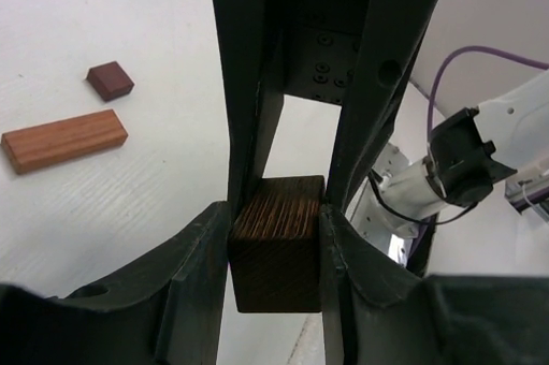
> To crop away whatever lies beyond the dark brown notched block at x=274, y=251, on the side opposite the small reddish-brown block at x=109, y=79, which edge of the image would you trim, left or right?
right
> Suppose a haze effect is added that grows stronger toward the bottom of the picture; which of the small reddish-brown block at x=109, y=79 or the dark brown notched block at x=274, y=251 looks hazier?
the dark brown notched block
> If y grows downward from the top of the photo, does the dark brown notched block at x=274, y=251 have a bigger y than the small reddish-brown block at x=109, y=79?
yes
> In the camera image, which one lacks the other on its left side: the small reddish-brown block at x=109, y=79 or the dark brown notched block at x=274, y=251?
the small reddish-brown block
